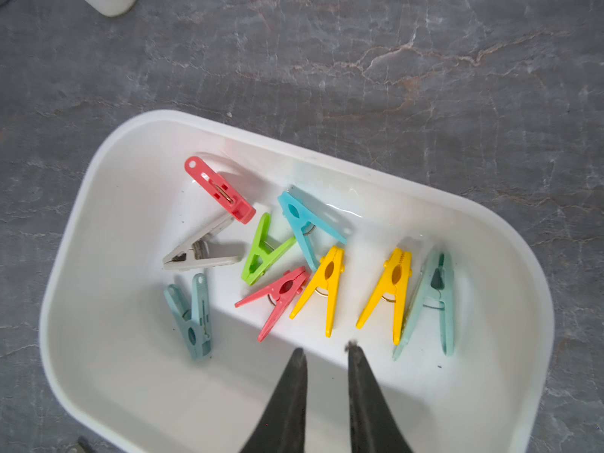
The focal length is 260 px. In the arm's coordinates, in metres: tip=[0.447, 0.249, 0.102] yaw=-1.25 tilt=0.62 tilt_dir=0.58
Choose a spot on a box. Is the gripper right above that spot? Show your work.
Box: at (72, 243)
Spot straight below the gripper: (344, 316)
Offset right in the picture ~ -0.148 m
Offset up in the picture ~ 0.043 m
Picture right, in the arm's axes = (cos(yaw), sin(yaw)) = (cos(-1.25), sin(-1.25)) = (0.315, -0.949)
Picture up, in the arm's axes = (-sin(yaw), cos(yaw)) = (0.949, 0.315)
Move = offset right * picture right + offset up * picture up = -0.148 * (0.315, -0.949) + 0.043 * (0.949, 0.315) = (-0.006, 0.154) m
Goal = tip + move = (0.447, 0.249) + (-0.006, 0.154) = (0.441, 0.403) m
Length of the move = sqrt((-0.006)**2 + 0.154**2) = 0.154 m
Lined up (within 0.02 m)? 0.154 >= 0.02, so no
